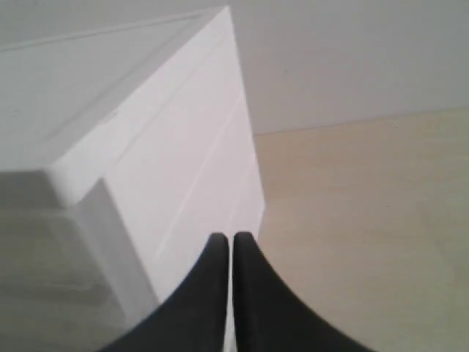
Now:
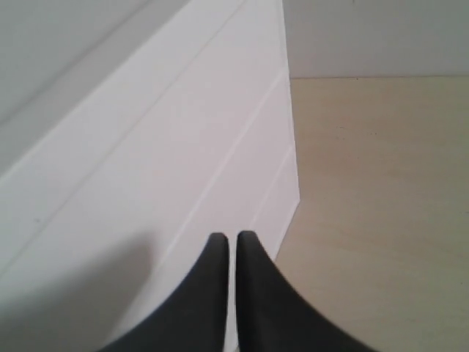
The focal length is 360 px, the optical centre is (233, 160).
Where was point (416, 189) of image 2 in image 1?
[342, 198]
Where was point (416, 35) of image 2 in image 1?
[324, 96]
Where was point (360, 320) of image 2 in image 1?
[312, 291]
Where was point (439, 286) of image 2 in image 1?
[367, 257]
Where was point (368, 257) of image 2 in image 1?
[313, 249]
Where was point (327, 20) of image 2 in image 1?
[258, 93]
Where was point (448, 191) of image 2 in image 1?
[365, 196]
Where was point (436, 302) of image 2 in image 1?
[366, 268]
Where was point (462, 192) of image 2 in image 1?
[374, 195]
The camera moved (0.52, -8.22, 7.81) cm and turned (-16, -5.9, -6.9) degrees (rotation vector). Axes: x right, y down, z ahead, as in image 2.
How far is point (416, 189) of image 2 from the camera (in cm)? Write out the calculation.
In image 1: (342, 198)
Lens distortion: small
With the camera's turn undone = (342, 198) rotated by (16, 5.9, 6.9) degrees = (385, 112)
Shift in y = 112 - 189 = -77 px
Pixels from centre = 112 - 160 = -48 px
Depth = (focal length * move down - pixels from centre * move ahead) / shift = (360 * (-8.22) - (-48) * 7.81) / (-77) = (-2959.2 - (-374.88)) / (-77) = -2584.32 / (-77) = 33.6 cm
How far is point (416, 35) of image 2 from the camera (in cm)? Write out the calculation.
In image 1: (324, 96)
Lens distortion: small
With the camera's turn undone = (324, 96) rotated by (16, 5.9, 6.9) degrees = (390, -5)
Shift in y = -5 - 35 = -40 px
Pixels from centre = -5 - 160 = -165 px
Depth = (focal length * move down - pixels from centre * move ahead) / shift = (360 * (-8.22) - (-165) * 7.81) / (-40) = (-2959.2 - (-1288.65)) / (-40) = -1670.55 / (-40) = 41.8 cm
